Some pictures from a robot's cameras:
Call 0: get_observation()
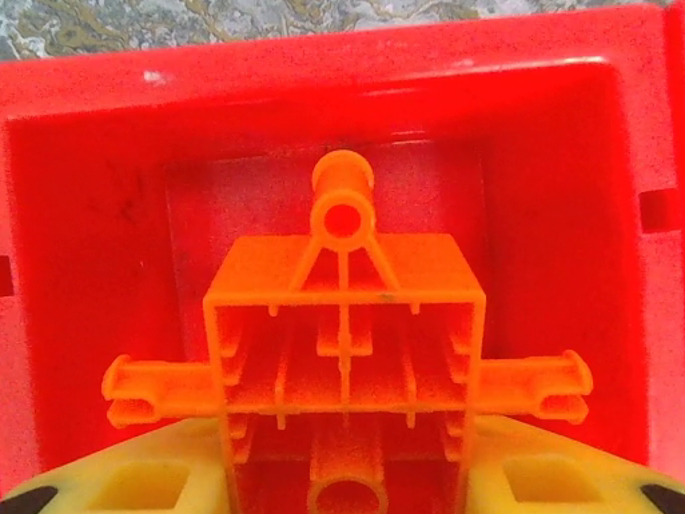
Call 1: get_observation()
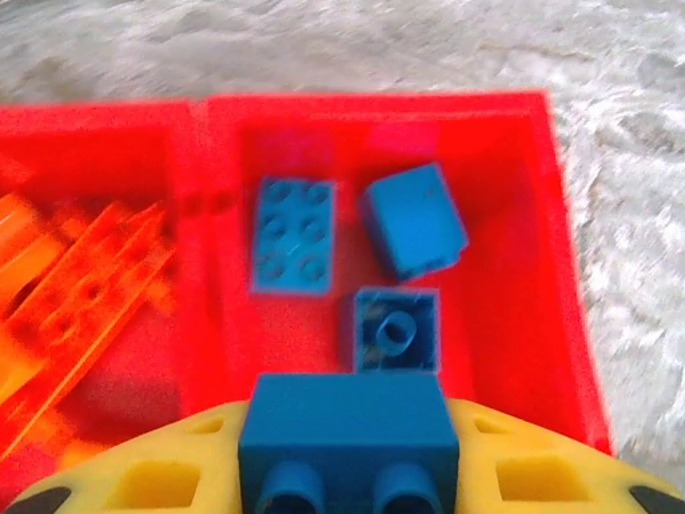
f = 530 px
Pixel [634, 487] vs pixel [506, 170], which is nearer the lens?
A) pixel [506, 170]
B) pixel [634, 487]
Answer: B) pixel [634, 487]
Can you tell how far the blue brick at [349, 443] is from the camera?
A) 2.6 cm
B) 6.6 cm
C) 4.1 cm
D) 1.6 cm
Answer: B) 6.6 cm
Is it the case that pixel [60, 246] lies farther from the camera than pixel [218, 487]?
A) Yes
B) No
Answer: A) Yes
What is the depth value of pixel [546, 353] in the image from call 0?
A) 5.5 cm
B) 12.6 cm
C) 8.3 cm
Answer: B) 12.6 cm
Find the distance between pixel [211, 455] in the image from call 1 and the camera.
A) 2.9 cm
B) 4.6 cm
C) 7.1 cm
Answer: C) 7.1 cm
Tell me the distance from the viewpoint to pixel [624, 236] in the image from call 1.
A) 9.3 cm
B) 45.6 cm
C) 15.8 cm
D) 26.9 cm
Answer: D) 26.9 cm
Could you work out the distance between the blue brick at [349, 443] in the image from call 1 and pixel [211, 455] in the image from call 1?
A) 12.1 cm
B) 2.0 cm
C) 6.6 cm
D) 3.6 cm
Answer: B) 2.0 cm
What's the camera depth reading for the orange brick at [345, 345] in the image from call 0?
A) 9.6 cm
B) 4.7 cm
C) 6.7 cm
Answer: C) 6.7 cm
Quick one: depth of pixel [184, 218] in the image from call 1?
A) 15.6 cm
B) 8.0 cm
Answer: A) 15.6 cm
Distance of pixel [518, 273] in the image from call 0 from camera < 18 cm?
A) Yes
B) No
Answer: A) Yes
